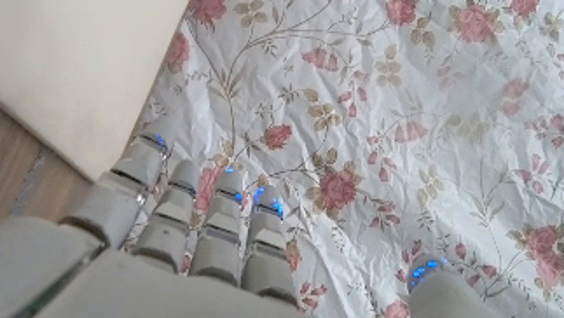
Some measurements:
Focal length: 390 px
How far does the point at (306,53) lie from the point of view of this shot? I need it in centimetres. 60 cm.
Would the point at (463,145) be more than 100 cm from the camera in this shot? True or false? False.
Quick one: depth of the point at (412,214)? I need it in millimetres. 607 mm.
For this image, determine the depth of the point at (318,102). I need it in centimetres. 60 cm.
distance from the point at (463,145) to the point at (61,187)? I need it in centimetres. 57 cm.
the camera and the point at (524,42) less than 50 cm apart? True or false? False.
